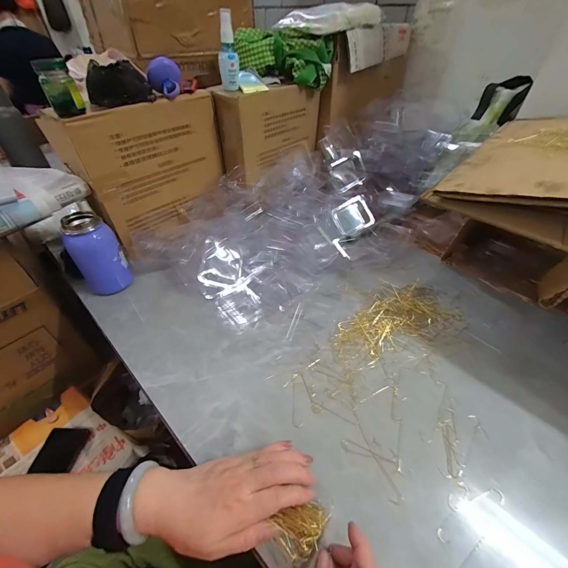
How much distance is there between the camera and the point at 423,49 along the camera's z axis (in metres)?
0.811

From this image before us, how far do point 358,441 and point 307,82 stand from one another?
72.9cm

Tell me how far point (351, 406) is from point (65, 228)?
1.664 feet

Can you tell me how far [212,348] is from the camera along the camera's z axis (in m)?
0.446

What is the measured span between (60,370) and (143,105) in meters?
0.634

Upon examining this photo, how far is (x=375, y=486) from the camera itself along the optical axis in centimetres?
31.2

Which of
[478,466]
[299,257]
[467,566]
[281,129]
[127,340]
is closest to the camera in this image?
[467,566]

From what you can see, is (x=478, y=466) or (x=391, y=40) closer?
(x=478, y=466)

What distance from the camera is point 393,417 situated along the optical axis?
36.9 cm

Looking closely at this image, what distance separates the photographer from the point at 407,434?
35.3 centimetres

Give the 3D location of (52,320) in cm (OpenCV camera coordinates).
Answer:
(-50.2, 7.8, 60.0)

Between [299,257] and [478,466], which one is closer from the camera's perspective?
[478,466]

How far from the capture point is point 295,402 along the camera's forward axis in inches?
15.02

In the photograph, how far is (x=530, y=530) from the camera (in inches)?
11.33

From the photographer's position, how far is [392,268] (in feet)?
1.941

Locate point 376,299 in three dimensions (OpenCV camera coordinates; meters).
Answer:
(0.169, 0.028, 0.507)

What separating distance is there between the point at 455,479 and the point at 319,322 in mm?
266

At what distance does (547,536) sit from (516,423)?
0.115 m

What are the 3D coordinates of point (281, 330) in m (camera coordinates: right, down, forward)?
(-0.005, 0.078, 0.463)

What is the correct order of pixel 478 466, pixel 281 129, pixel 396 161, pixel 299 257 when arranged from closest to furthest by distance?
pixel 478 466 < pixel 299 257 < pixel 281 129 < pixel 396 161

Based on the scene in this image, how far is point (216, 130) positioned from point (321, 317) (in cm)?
46.4

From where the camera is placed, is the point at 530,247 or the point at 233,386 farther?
the point at 530,247

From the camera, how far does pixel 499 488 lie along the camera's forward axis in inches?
12.33
